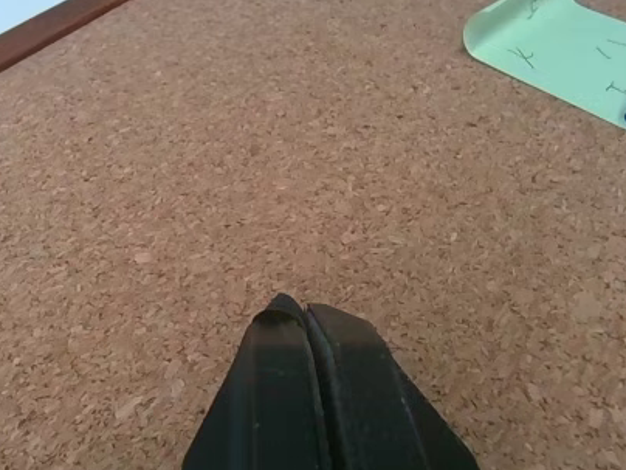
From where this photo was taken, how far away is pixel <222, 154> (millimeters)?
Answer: 152 mm
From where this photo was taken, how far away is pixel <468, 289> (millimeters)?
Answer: 119 mm
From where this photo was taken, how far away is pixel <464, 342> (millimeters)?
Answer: 110 mm
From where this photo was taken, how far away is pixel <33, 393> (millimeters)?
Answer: 101 mm
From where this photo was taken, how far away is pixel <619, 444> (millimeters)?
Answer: 96 mm
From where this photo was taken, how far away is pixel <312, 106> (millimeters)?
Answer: 167 mm
